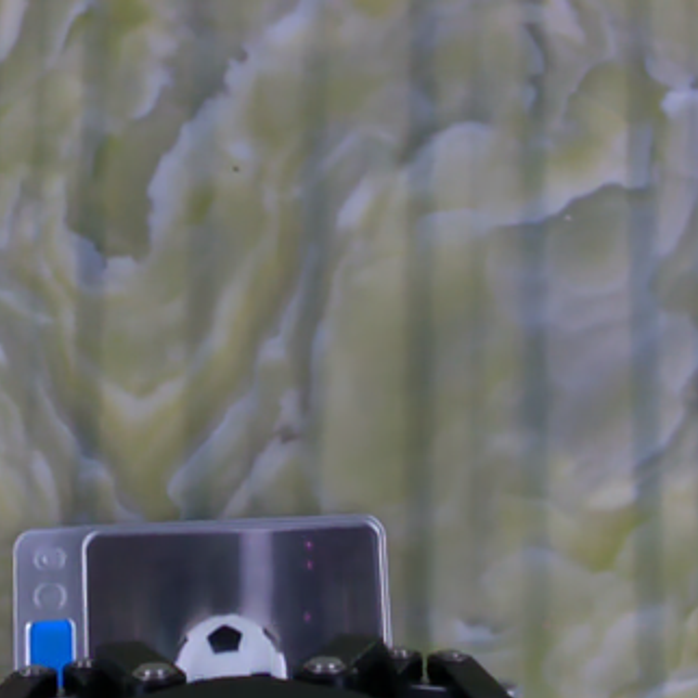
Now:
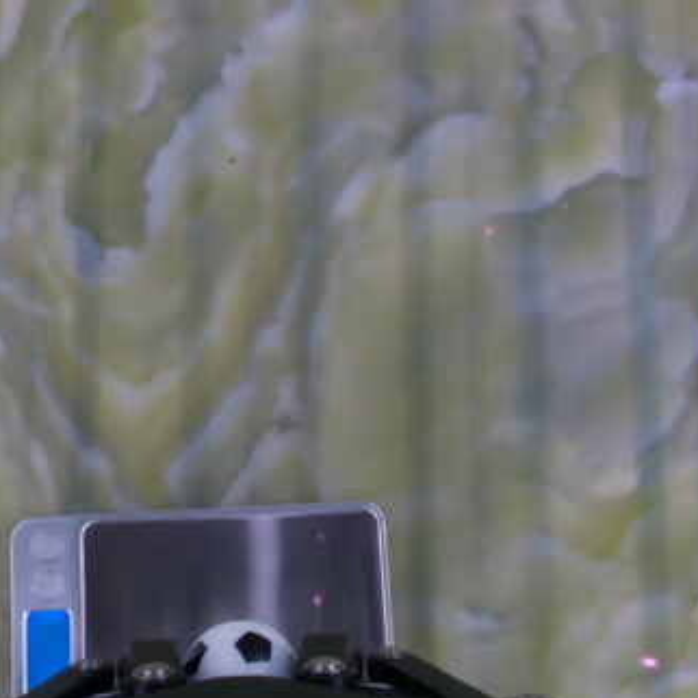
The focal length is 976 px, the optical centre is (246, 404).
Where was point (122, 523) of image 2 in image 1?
[124, 535]
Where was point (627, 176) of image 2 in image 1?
[631, 188]
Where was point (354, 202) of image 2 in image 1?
[358, 212]
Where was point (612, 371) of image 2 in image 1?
[612, 385]
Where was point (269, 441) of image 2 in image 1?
[271, 452]
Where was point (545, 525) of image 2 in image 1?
[543, 538]
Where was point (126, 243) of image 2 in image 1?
[129, 252]
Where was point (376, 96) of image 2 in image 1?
[380, 104]
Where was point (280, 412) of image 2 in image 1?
[282, 424]
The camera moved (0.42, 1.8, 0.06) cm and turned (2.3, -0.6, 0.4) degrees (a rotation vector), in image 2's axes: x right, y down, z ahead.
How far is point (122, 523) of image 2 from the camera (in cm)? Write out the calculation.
Match in image 1: (124, 535)
Lens distortion: small
Corrected for the turn = (124, 535) rotated by (-2.3, 0.6, -0.4) degrees = (135, 576)
Shift in y = 576 - 523 = 53 px
Pixels from centre = 576 - 404 = 172 px
Depth = (focal length * move down - pixels from centre * move ahead) / shift = (976 * 1.8 - 172 * 0.06) / 53 = (1756.8 - 10.32) / 53 = 1746.48 / 53 = 33.0 cm
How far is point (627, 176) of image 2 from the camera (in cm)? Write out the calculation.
Match in image 1: (631, 188)
Lens distortion: small
Corrected for the turn = (631, 188) rotated by (-2.3, 0.6, -0.4) degrees = (638, 225)
Shift in y = 225 - 176 = 49 px
Pixels from centre = 225 - 404 = -179 px
Depth = (focal length * move down - pixels from centre * move ahead) / shift = (976 * 1.8 - (-179) * 0.06) / 49 = (1756.8 - (-10.74)) / 49 = 1767.54 / 49 = 36.1 cm
